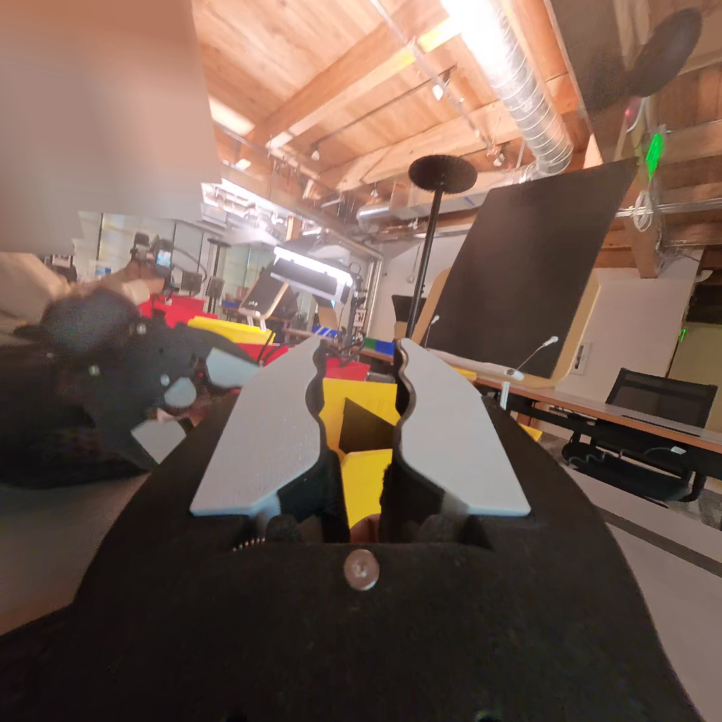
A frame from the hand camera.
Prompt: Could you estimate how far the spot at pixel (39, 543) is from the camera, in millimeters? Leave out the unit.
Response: 198

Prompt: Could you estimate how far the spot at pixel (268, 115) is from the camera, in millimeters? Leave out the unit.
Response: 4057

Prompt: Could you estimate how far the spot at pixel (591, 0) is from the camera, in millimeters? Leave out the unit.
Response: 1494

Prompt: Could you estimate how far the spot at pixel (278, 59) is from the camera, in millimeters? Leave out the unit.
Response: 3142

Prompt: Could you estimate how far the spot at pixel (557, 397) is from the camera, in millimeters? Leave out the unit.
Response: 1632

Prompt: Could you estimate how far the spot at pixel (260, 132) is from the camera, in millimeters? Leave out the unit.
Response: 4228

